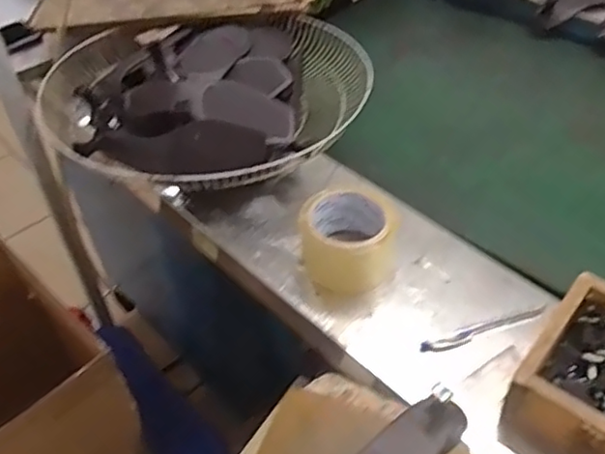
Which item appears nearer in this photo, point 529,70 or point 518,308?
point 518,308

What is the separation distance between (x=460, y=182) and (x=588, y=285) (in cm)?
24.3

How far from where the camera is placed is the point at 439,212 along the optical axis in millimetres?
743

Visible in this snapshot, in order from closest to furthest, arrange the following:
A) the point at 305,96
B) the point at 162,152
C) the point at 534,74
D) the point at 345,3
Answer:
the point at 162,152 → the point at 305,96 → the point at 534,74 → the point at 345,3

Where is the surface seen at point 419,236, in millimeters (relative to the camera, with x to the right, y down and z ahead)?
(134, 9, 705)

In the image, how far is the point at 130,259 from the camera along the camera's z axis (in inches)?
57.82

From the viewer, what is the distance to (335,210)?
26.55 inches

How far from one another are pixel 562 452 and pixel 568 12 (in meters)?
0.811

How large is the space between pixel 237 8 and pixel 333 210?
0.424 m

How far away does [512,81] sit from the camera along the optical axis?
0.964 metres

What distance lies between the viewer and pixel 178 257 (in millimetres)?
1460

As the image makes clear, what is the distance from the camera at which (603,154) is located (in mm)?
805

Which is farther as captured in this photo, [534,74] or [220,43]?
[534,74]

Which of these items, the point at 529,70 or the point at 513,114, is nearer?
the point at 513,114

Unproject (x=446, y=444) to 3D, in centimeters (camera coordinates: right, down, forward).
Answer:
(11.4, 16.9, 49.8)

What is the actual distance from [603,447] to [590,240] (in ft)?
0.945

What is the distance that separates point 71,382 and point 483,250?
1.656 feet

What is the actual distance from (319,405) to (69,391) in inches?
14.39

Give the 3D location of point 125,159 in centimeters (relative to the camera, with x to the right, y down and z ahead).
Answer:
(-21.0, -8.1, 72.8)

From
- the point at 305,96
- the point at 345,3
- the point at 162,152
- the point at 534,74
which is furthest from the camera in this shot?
the point at 345,3

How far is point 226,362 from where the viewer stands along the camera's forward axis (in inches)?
60.59

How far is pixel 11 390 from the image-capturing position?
3.410 feet

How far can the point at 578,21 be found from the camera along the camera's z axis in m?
1.039
